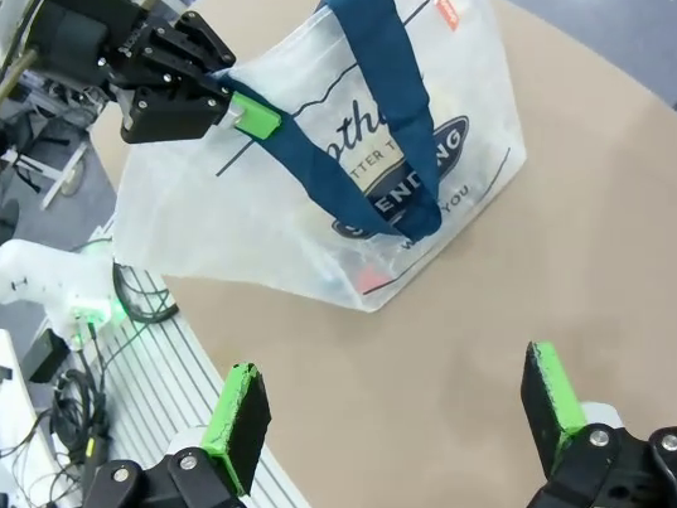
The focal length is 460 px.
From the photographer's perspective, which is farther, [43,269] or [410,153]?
[43,269]

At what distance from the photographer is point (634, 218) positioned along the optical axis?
0.401 metres

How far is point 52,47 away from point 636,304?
51.2 centimetres

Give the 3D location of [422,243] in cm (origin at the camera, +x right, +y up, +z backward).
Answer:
(8.6, 1.0, -46.2)

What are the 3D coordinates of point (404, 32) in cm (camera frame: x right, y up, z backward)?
(3.9, 13.3, -25.3)

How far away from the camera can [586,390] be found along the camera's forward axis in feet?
1.252

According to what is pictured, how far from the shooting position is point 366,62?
26.4 cm

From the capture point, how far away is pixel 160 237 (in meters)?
0.330

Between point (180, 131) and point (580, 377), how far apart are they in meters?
0.400

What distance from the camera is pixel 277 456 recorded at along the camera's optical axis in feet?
1.664

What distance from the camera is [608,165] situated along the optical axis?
42.9cm

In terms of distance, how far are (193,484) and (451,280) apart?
426 mm

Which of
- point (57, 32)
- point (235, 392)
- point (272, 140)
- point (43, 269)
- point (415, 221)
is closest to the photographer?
point (235, 392)

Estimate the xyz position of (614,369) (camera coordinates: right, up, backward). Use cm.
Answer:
(26.3, -10.9, -37.4)

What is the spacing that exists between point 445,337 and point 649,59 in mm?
1463

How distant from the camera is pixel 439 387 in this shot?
449mm

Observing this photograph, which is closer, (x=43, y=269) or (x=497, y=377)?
(x=497, y=377)

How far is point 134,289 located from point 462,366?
63.7 cm

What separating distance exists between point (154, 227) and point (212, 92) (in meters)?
0.115

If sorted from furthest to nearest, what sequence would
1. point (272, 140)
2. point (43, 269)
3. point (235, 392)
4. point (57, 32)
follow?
point (43, 269)
point (272, 140)
point (57, 32)
point (235, 392)

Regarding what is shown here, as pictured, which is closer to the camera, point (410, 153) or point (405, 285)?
point (410, 153)

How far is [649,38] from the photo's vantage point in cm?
125.6

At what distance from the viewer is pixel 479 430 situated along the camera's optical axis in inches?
16.45
